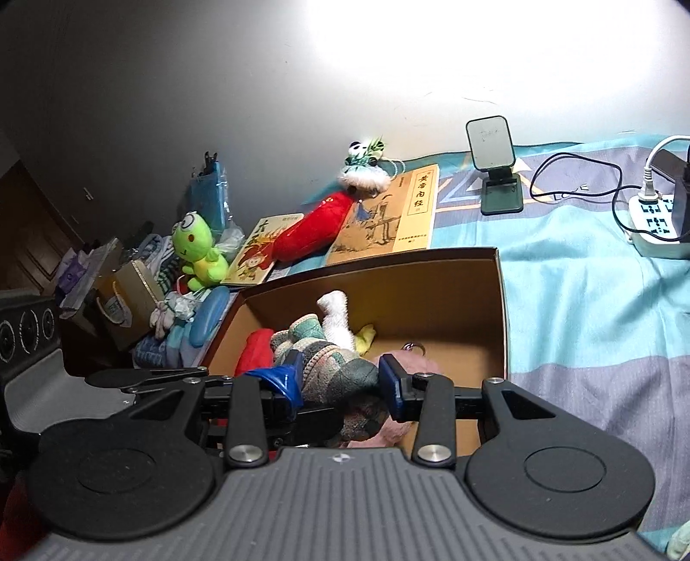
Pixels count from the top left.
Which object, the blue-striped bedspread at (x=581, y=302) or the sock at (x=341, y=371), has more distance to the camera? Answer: That would be the blue-striped bedspread.
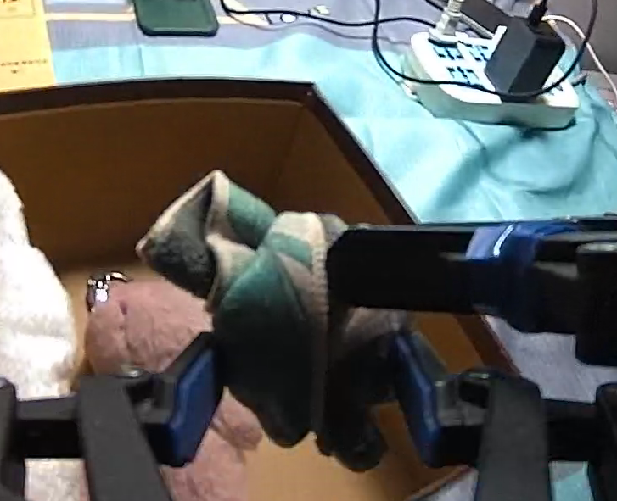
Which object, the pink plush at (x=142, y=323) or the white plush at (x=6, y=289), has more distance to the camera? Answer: That would be the pink plush.
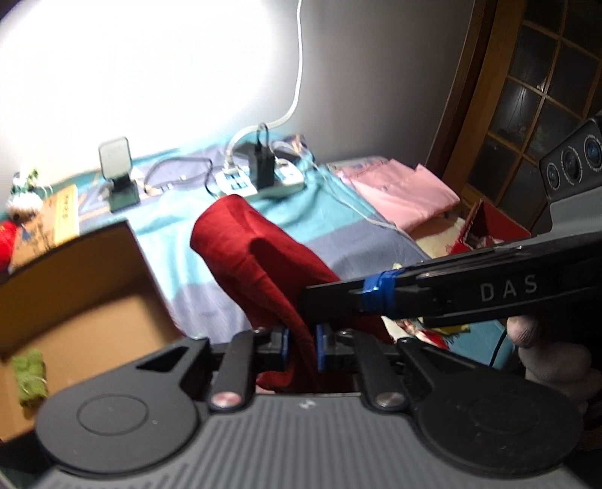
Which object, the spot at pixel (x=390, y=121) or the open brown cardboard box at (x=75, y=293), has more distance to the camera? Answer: That would be the spot at pixel (x=390, y=121).
